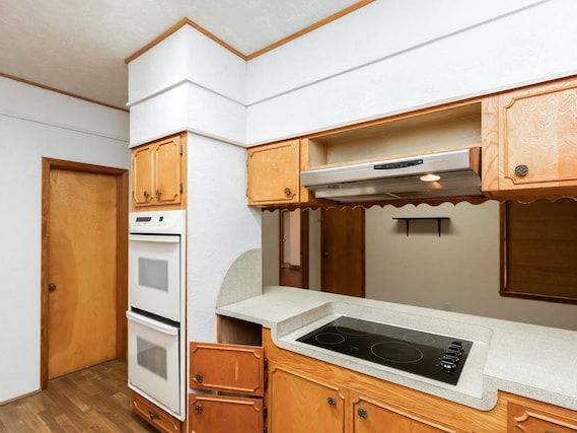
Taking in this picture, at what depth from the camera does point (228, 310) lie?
74.3 inches

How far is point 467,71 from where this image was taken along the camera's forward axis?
1308mm

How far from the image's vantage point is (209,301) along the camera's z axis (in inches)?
74.6

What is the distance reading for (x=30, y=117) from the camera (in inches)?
101

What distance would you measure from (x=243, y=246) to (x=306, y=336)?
0.77 meters

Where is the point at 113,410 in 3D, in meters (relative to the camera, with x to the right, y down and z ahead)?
(-1.31, 1.46, 2.32)

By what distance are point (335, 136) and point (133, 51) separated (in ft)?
4.85

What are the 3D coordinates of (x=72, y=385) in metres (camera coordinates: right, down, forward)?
(-1.85, 1.46, 2.68)

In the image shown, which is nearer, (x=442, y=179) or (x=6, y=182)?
(x=442, y=179)

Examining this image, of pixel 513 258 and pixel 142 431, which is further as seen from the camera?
pixel 513 258

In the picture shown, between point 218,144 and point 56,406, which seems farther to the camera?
point 56,406

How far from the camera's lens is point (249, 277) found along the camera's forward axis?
217 cm

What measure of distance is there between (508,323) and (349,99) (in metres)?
1.51

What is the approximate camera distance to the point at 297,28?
1812 millimetres

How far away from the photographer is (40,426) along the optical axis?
2.15 m

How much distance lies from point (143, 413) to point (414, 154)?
7.92 ft

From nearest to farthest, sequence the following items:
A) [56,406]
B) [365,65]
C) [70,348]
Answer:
[365,65] < [56,406] < [70,348]

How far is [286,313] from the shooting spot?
177cm

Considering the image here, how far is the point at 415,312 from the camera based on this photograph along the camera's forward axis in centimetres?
180

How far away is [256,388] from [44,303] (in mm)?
2133

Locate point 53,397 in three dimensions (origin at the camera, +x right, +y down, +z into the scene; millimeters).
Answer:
(-1886, 1454, 2512)

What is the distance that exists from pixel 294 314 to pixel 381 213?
2.81 meters

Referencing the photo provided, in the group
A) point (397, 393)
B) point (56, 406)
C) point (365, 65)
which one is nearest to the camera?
point (397, 393)
